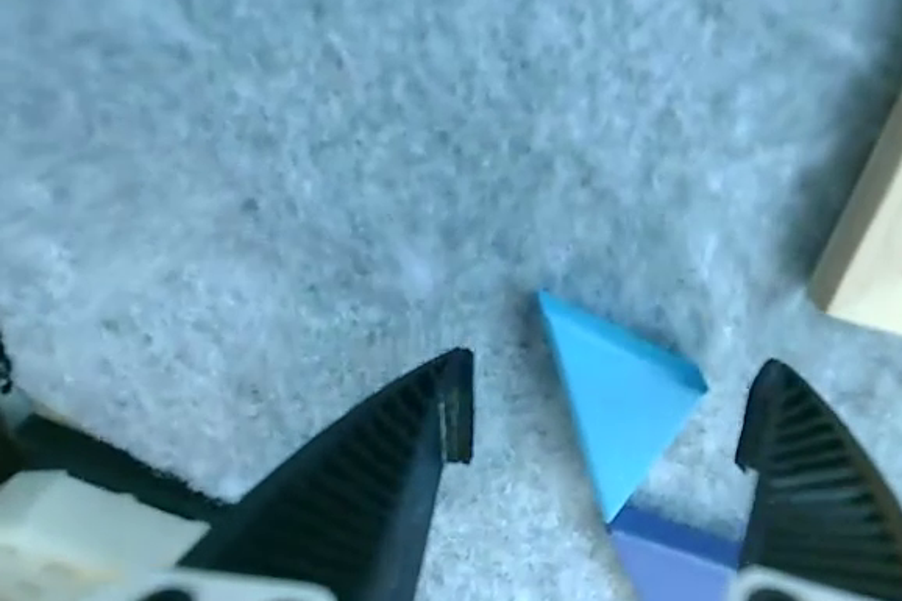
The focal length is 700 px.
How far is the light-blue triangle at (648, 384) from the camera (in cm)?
12.6
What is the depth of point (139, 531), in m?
0.135
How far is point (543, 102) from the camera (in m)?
0.110
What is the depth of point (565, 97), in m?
0.109
